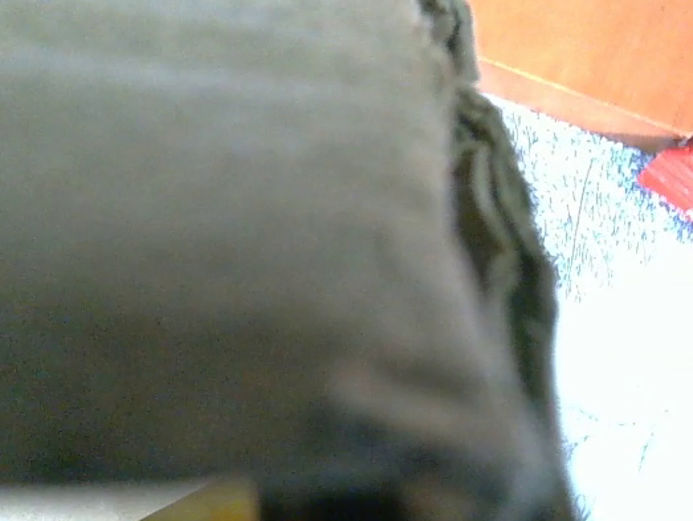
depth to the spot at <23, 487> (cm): 13.7
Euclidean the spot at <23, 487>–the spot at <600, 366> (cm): 17.6
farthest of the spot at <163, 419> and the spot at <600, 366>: spot at <600, 366>
